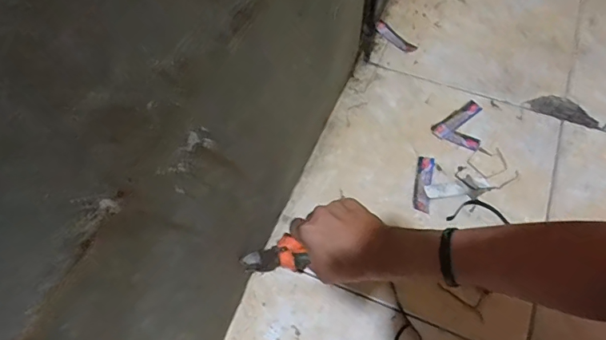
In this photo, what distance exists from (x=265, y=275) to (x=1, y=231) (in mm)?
431

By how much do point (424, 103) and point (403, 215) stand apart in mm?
210

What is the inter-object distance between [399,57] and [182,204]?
0.58 meters

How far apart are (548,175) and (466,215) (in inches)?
5.64

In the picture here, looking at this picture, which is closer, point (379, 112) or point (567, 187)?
point (567, 187)

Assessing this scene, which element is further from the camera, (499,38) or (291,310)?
(499,38)

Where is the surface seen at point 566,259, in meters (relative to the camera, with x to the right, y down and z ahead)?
(0.215, 0.073, 0.369)

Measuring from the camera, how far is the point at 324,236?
1.664ft

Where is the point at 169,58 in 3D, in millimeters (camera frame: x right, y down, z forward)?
(-77, -64, 260)

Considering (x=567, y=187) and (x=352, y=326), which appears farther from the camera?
(x=567, y=187)

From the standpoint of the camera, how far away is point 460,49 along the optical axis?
0.82 meters

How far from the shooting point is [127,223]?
0.28 meters

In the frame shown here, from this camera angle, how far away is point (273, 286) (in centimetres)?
58.7

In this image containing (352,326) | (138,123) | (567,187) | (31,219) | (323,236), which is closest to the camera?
(31,219)

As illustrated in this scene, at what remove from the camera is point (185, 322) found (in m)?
0.42

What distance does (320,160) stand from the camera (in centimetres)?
69.6

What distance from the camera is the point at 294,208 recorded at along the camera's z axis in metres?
0.66

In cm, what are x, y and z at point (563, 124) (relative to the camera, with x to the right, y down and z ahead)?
(41.7, -7.2, 72.3)

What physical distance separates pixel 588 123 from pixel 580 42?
21.6cm

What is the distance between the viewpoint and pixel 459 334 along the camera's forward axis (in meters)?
0.55

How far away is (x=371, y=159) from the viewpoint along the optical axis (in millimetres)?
694

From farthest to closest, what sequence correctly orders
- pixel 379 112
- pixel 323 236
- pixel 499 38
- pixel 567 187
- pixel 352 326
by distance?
pixel 499 38 → pixel 379 112 → pixel 567 187 → pixel 352 326 → pixel 323 236

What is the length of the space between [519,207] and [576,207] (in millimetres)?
81
